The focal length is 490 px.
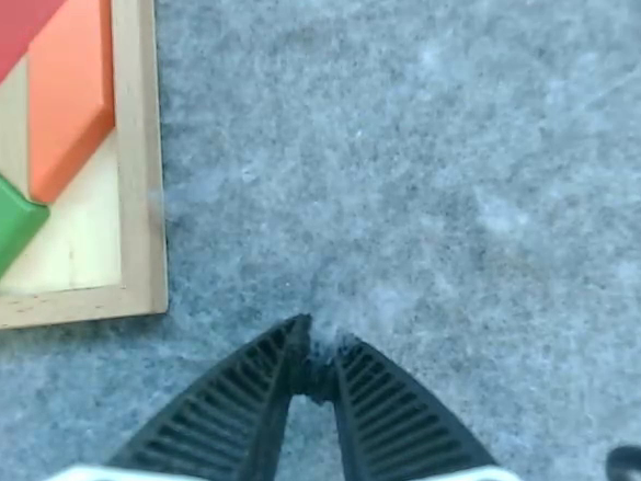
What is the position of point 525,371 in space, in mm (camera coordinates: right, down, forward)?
(52, 34, 125)

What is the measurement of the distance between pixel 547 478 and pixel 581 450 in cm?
1.1

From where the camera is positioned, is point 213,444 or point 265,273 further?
point 265,273

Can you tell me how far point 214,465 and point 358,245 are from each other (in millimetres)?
72

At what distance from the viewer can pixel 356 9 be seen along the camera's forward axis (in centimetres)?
14.5

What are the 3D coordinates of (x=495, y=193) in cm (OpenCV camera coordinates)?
(4.7, -1.3, 13.1)

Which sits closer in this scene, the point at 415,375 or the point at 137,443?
the point at 137,443

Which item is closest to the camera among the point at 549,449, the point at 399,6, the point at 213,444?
the point at 213,444

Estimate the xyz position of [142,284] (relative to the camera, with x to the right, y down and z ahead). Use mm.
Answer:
(-50, 12, 142)

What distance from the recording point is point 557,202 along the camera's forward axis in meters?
0.13

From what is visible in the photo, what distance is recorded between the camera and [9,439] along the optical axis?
0.507 feet

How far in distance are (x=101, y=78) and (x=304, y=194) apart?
70 millimetres

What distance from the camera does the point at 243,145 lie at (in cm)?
14.8

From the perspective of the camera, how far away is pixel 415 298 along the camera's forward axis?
0.435 ft

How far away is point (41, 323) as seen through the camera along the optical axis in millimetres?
147

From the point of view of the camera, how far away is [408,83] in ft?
0.46

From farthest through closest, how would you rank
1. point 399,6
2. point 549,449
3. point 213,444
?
point 399,6, point 549,449, point 213,444

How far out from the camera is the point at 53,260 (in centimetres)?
15.6

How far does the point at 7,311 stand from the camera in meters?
0.15

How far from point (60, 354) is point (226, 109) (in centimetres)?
8.9

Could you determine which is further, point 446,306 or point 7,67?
point 7,67

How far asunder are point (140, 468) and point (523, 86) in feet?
0.41
